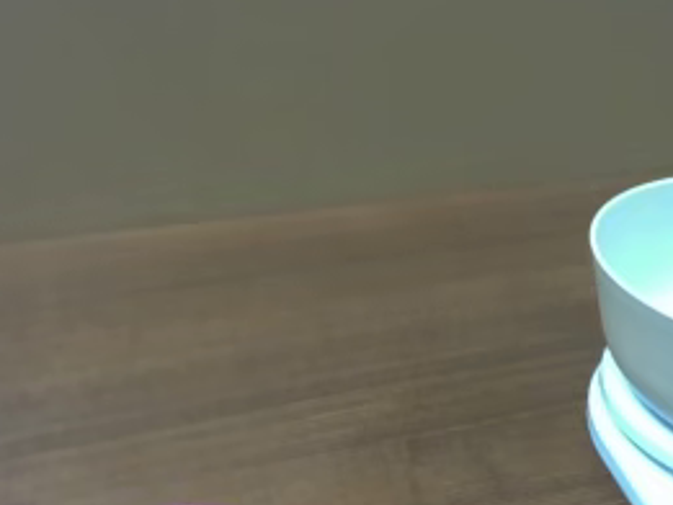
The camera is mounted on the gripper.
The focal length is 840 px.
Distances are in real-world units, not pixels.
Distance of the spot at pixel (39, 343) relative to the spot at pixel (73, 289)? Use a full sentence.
A straight line from the spot at pixel (73, 289) to the spot at pixel (39, 343) would be 6.4cm long.
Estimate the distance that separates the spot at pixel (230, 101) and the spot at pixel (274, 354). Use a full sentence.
The distance from the spot at pixel (230, 101) to the spot at pixel (274, 354) is 21.0cm.
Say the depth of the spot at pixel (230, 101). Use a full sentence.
The spot at pixel (230, 101) lies at roughly 59.3cm from the camera.
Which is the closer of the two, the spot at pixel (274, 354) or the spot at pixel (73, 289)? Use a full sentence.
In the comparison between the spot at pixel (274, 354) and the spot at pixel (73, 289), the closer to the camera is the spot at pixel (274, 354).
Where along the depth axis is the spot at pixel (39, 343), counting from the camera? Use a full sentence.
Relative to the camera, the spot at pixel (39, 343) sits at a depth of 48.9cm.
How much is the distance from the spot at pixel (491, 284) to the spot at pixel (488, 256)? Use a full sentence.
The straight-line distance between the spot at pixel (491, 284) and the spot at pixel (488, 256) is 4.0cm.
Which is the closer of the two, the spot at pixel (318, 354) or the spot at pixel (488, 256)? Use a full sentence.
Between the spot at pixel (488, 256) and the spot at pixel (318, 354), the nearer to the camera turns out to be the spot at pixel (318, 354).
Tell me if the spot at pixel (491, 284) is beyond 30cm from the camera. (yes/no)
yes
